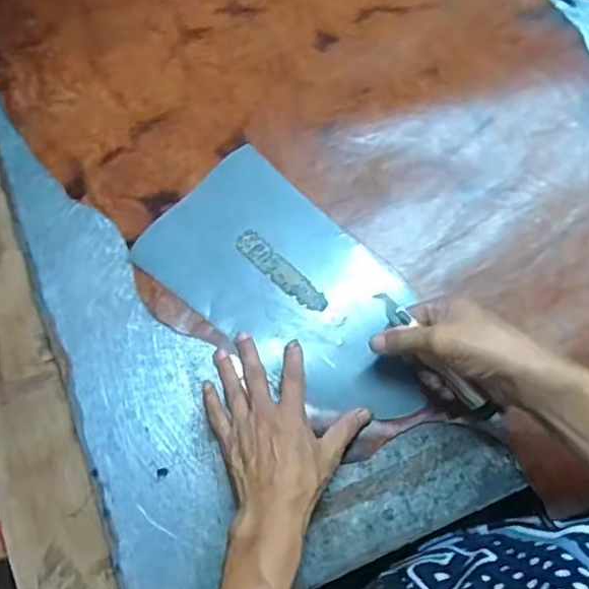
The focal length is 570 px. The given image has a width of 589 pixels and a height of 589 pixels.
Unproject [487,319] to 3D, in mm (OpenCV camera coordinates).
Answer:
(146, 19, 430)

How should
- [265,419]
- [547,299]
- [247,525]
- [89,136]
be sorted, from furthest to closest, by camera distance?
[89,136], [547,299], [265,419], [247,525]

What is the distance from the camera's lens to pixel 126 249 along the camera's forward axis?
563 mm

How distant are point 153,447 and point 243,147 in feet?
1.021

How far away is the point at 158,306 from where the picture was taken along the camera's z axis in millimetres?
545

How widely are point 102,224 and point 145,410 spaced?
0.192m

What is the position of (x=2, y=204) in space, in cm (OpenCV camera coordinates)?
(-29.6, -9.1, 57.8)

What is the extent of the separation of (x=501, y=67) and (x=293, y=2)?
244 mm

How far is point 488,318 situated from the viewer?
0.431 m

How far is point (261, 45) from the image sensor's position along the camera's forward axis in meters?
0.637

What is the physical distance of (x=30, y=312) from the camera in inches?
21.65

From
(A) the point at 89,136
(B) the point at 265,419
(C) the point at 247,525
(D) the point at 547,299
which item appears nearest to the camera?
(C) the point at 247,525

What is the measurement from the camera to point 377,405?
1.694 feet

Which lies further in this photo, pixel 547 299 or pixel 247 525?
pixel 547 299

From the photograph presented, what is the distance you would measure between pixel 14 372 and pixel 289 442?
0.271 meters

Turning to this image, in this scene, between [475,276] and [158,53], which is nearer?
[475,276]

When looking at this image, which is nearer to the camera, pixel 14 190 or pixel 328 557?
pixel 328 557

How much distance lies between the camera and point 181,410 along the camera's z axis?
20.33 inches

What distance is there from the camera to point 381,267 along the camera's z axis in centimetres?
55.0

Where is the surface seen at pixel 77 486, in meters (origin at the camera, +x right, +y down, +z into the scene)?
(-0.191, 0.170, 0.502)

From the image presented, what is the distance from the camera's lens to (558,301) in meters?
0.536

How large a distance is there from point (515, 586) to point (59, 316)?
0.435 metres

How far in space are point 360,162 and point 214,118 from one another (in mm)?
163
